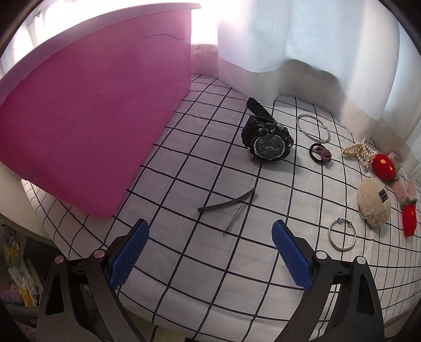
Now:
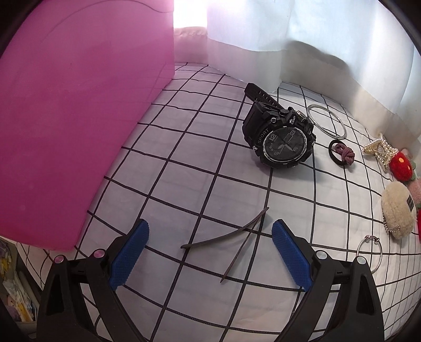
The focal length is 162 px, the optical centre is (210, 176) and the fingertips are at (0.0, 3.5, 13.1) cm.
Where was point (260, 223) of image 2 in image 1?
[250, 199]
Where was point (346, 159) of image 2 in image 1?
[323, 158]
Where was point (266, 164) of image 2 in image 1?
[257, 159]
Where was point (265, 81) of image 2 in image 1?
[263, 96]
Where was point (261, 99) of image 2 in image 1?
[258, 112]
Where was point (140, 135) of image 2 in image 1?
[167, 136]
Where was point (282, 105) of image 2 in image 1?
[274, 117]
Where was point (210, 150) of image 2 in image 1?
[218, 149]
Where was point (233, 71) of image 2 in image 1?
[239, 86]
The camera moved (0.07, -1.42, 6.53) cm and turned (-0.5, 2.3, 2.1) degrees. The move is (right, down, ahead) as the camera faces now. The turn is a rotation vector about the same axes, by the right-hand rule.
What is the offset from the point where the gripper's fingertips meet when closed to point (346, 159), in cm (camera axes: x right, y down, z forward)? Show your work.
Match in image 1: (323, 158)
Lens distortion: too large to triangulate
Depth by eye ≈ 13.8 cm
Right of the camera ≈ 15.7 cm
Down from the camera ≈ -1.9 cm
From the fingertips = (right, down, depth) - fingertips = (15.7, -1.9, 13.8) - (0.0, 3.5, 13.1) = (15.7, -5.4, 0.7) cm
Between the fingers? no
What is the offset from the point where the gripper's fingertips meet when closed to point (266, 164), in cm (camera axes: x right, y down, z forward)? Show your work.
Match in image 1: (257, 159)
Lens distortion: small
With the camera's turn undone = (257, 159) rotated by (0.5, -2.3, -2.1) degrees = (249, 156)
Parallax in x = 249 - 266 = -17 px
Pixels from centre = 249 - 210 = 39 px
Depth = (focal length · move right - pixels from centre · move ahead) / parallax = (162 · 0.07 - 39 · 6.53) / (-17) = (11.34 - 254.67) / (-17) = -243.33 / (-17) = 14.3 cm
Right of the camera = (x - centre x) · depth / focal length = (266 - 210) · 14.3 / 162 = 4.9 cm
Down from the camera = (y - centre y) · depth / focal length = (164 - 176) · 14.3 / 162 = -1.1 cm
From the fingertips = (right, down, depth) - fingertips = (4.9, -1.1, 14.3) - (0.0, 3.5, 13.1) = (4.9, -4.6, 1.2) cm
Between the fingers? no
